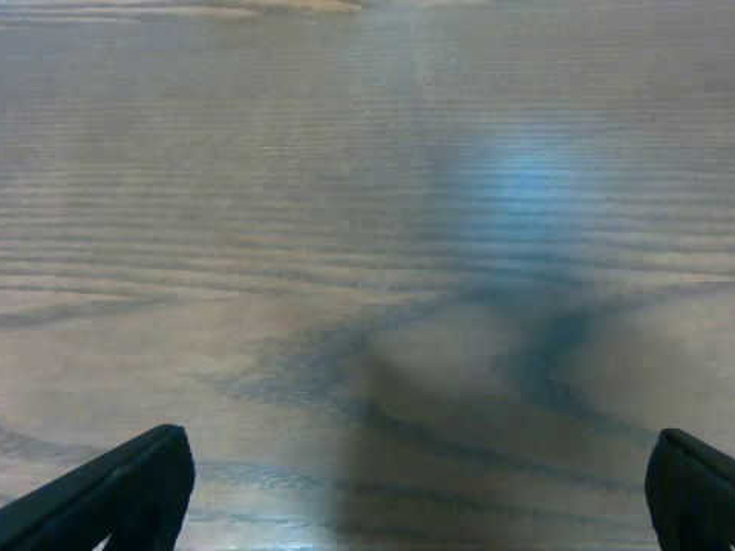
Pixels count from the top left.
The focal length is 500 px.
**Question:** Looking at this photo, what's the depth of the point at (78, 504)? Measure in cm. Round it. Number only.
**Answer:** 7

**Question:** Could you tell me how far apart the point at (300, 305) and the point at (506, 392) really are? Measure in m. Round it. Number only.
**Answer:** 0.10

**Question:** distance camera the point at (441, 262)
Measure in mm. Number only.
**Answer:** 222

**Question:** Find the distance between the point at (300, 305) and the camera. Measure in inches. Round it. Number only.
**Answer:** 9

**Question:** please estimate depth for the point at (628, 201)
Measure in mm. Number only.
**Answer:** 220

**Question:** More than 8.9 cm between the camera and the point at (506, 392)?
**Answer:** Yes.

